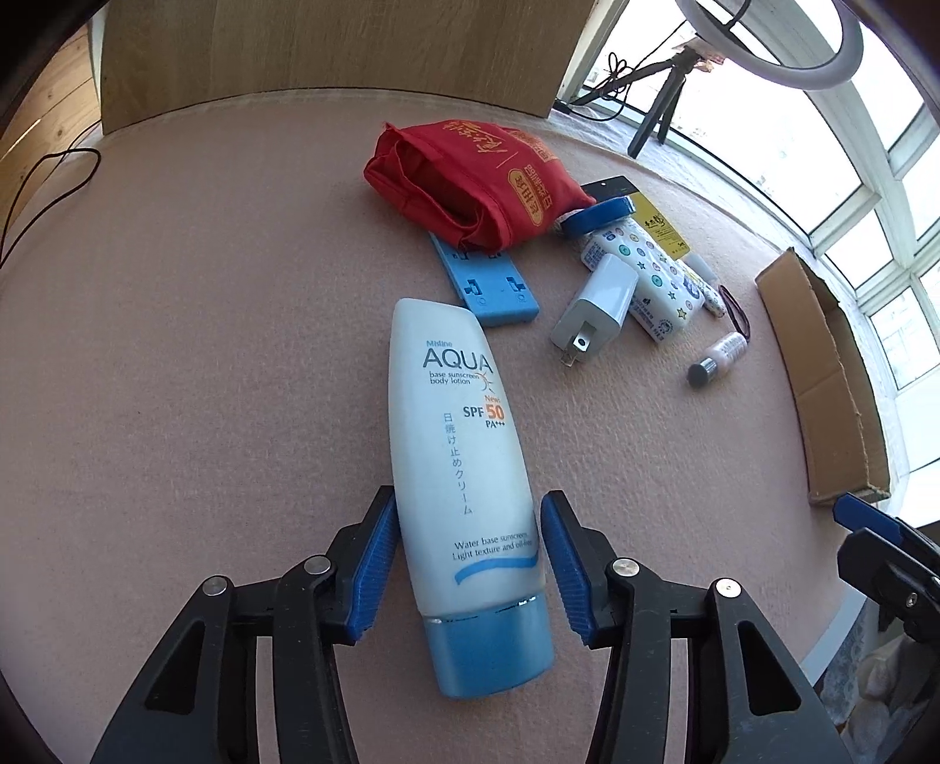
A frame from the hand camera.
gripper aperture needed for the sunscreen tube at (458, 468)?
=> It measures about 42 mm.
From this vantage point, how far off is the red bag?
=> 154 mm from the camera.
